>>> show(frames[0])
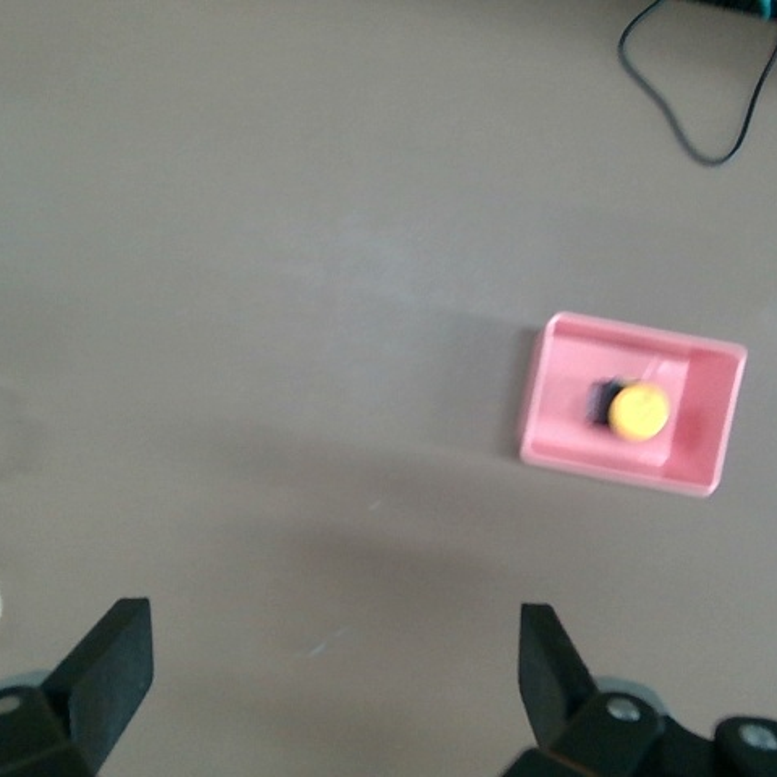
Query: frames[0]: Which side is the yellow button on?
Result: right
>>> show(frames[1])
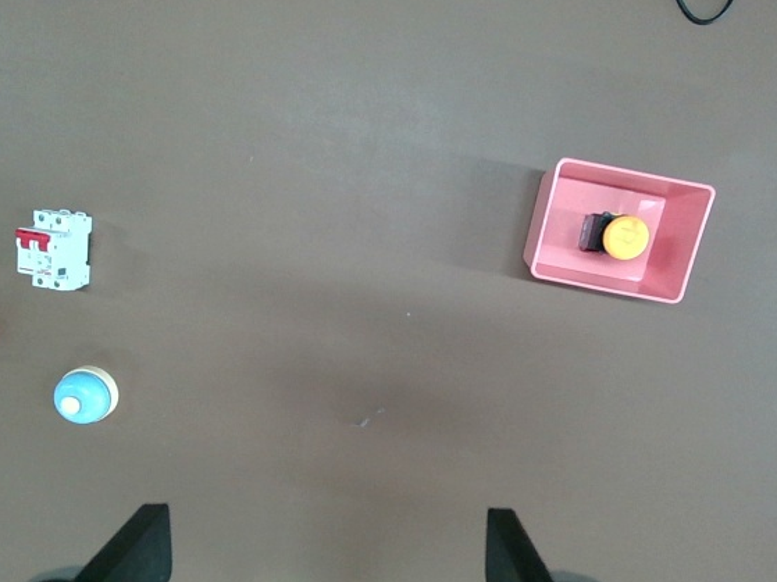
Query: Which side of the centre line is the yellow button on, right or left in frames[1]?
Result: right
